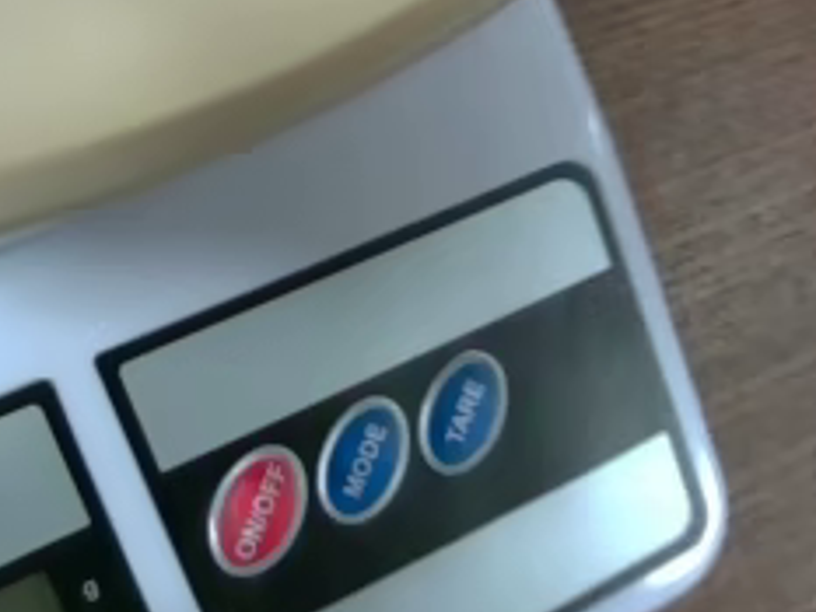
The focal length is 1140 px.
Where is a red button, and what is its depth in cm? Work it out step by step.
Position in the image: (260, 505)
Endpoints: (233, 570), (281, 450)
Span in pixels = √((281 − 233)² + (570 − 450)²) = 129 px
True span ≈ 1.5 cm
Distance = focal length × true span / span in pixels = 1140 × 1.5 / 129 = 13.3 cm
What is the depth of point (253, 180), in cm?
13.2
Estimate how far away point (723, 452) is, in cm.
17.6
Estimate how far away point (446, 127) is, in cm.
14.1
